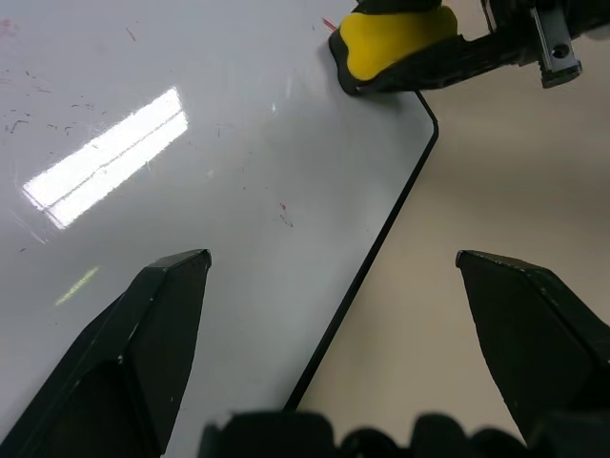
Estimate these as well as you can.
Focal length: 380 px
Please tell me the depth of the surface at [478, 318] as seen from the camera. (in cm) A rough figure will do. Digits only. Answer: 9
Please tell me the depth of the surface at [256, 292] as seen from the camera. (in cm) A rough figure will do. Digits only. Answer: 13
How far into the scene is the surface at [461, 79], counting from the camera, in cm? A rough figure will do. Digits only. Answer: 17
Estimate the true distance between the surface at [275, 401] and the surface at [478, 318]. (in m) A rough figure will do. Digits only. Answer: 0.07
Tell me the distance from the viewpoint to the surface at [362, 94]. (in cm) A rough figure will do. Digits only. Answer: 20
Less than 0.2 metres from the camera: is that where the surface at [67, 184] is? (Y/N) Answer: Y
